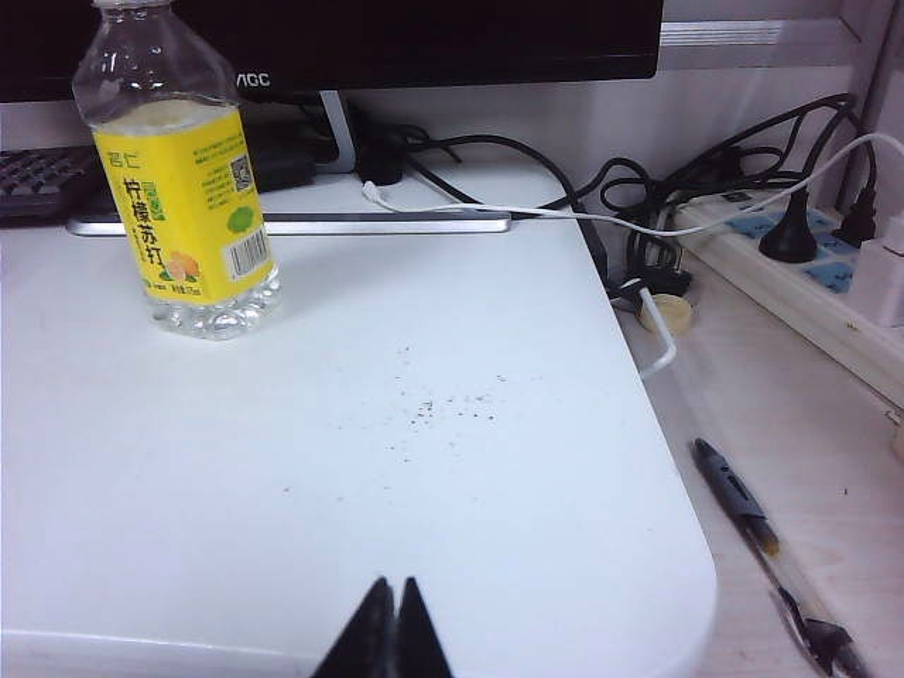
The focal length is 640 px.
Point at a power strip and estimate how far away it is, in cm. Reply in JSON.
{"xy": [805, 270], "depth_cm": 42.3}
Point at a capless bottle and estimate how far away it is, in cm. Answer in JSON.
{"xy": [178, 170], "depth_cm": 27.5}
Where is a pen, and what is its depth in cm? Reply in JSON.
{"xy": [749, 516], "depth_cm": 28.5}
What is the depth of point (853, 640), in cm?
24.1
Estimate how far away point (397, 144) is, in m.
0.530
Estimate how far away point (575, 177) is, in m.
0.572
